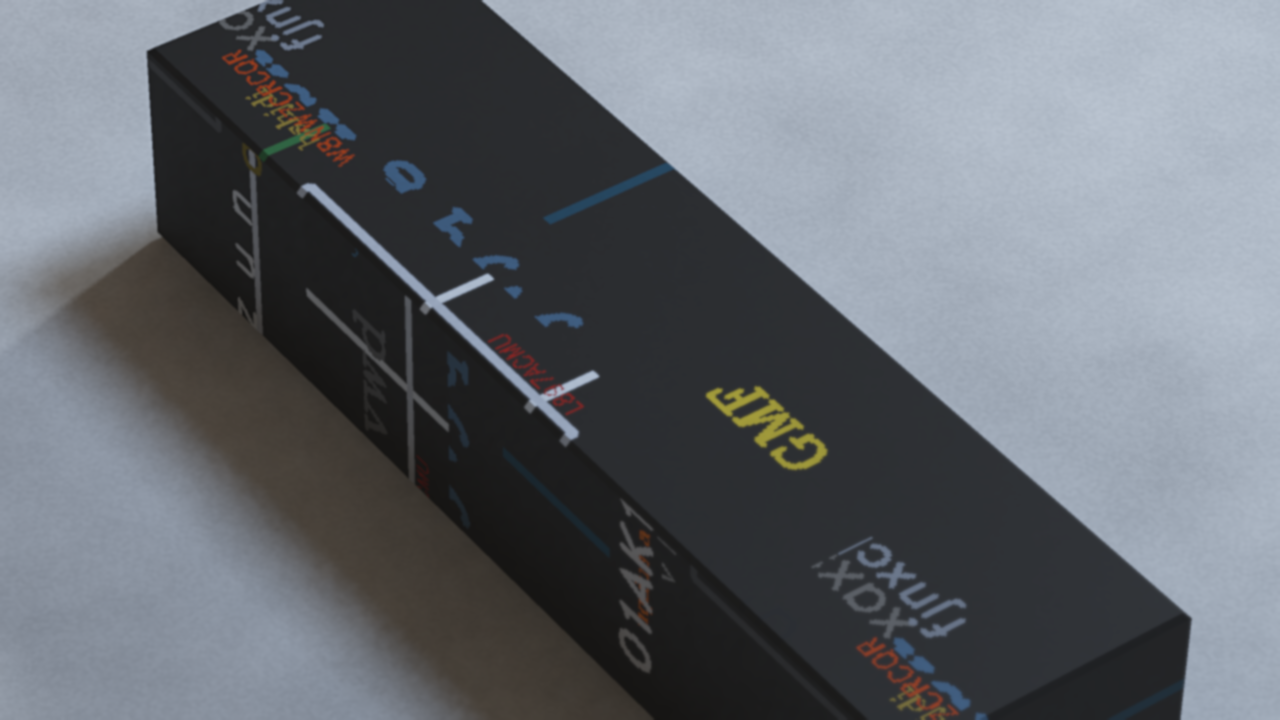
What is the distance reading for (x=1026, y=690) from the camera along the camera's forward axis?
2.121 ft

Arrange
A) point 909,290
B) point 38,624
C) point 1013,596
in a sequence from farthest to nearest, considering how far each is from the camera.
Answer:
point 909,290, point 38,624, point 1013,596

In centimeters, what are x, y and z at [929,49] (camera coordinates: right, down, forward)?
(4.3, -4.7, 79.9)

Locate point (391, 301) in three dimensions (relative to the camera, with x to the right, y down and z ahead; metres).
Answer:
(-0.033, -0.008, 0.707)

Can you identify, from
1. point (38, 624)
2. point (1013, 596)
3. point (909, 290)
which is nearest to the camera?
point (1013, 596)

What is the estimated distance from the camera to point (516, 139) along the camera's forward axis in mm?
726

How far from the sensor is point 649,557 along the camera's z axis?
2.207 feet

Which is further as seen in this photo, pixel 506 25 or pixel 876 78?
pixel 876 78

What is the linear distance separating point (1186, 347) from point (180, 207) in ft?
0.470

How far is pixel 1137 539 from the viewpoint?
0.718 m

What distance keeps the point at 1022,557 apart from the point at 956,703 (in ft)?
0.091

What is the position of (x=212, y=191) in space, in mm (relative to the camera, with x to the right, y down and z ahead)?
(-60, -23, 741)

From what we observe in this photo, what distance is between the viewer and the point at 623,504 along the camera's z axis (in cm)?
67.3

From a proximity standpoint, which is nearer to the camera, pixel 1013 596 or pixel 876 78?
pixel 1013 596

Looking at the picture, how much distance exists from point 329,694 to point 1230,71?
18.6 cm

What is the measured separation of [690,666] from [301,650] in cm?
5.7

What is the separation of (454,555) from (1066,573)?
0.307 ft

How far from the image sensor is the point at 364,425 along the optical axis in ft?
2.392

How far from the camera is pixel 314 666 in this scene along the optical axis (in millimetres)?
697

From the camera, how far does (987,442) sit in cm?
68.1

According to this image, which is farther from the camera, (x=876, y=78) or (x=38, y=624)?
(x=876, y=78)

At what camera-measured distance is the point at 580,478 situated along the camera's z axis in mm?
680
